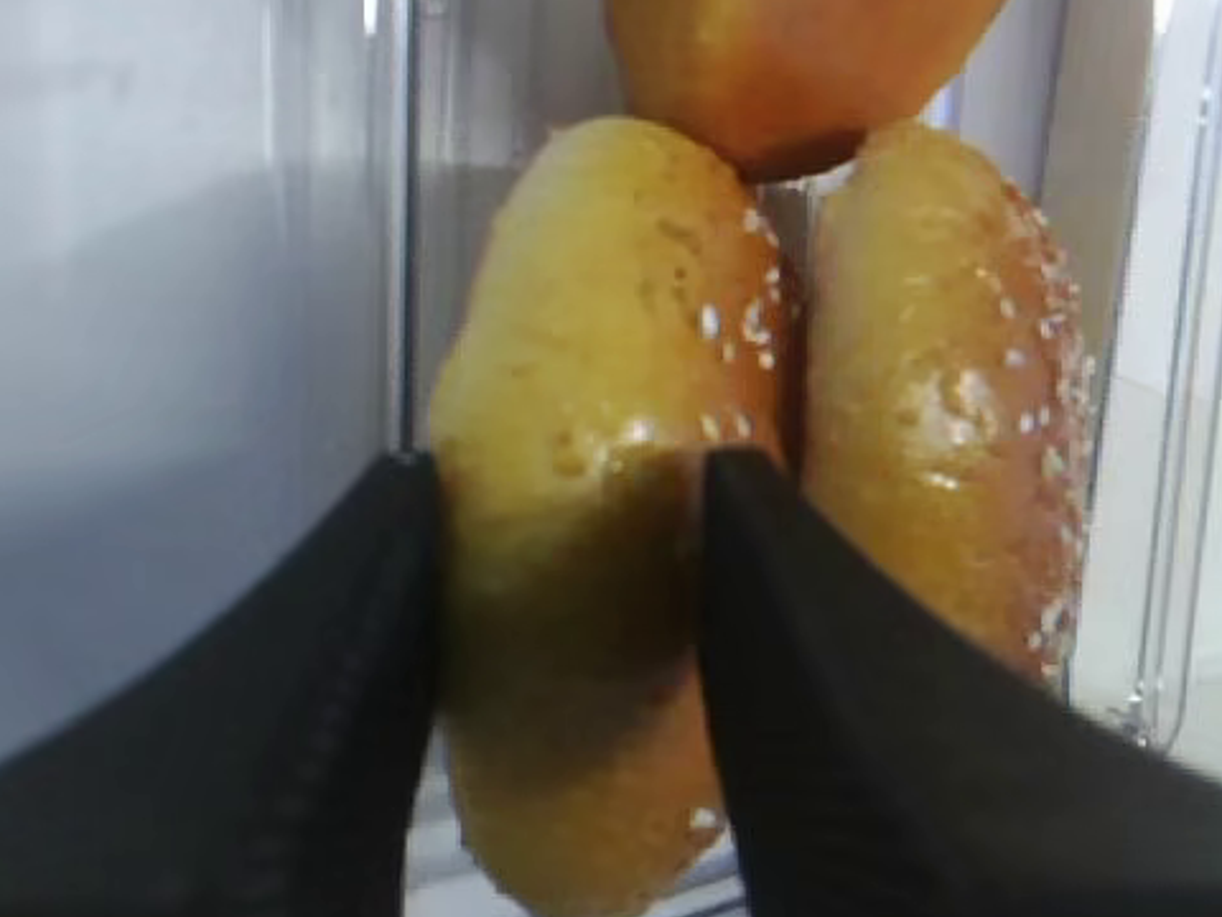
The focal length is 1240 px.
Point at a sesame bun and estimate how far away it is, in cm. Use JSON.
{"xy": [617, 352], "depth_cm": 12.1}
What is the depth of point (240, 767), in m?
0.066
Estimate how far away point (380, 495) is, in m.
0.107
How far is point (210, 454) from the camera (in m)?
0.171
